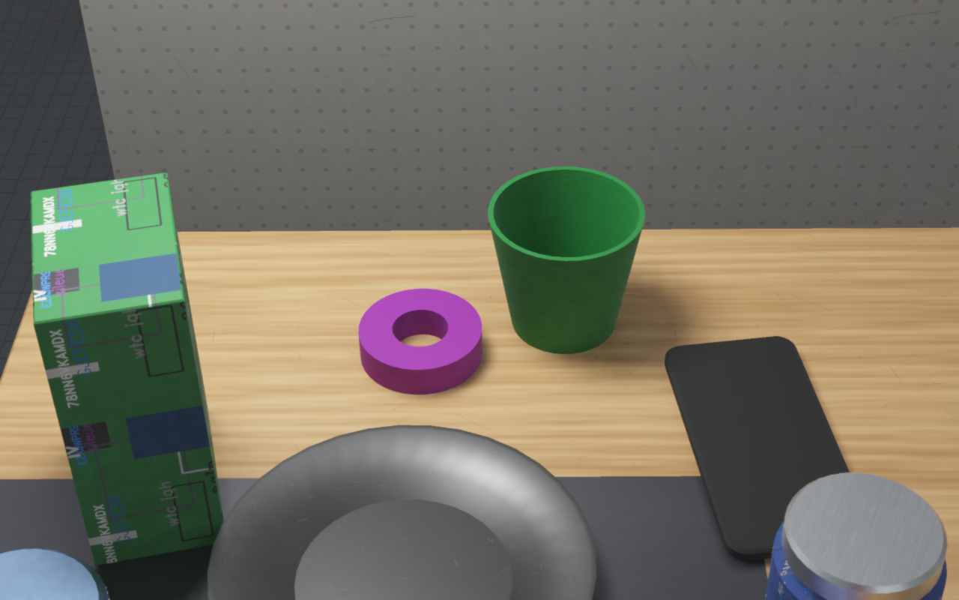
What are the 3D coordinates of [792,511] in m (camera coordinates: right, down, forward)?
(0.134, 0.091, 0.685)

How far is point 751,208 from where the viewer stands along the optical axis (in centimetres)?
122.8

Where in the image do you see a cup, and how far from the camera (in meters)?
(565,227), 0.939 meters

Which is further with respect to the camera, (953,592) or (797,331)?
(797,331)

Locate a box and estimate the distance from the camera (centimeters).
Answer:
(124, 366), 72.2 centimeters

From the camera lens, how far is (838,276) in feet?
3.171

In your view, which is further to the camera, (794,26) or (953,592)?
(794,26)

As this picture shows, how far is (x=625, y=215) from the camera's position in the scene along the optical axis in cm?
91.0

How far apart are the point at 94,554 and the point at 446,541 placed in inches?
6.88

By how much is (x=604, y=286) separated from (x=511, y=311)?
0.217 feet

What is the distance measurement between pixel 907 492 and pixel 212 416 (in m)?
0.383

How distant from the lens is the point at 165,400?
2.429 feet

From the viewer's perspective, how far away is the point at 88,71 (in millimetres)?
2809

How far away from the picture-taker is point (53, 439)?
34.23 inches

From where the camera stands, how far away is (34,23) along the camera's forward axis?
294.0cm

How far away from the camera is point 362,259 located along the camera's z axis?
0.986 m

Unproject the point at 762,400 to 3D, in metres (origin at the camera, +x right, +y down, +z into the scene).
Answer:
(0.154, 0.055, 0.872)

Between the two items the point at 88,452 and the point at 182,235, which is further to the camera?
the point at 182,235

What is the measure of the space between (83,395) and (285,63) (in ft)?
1.557
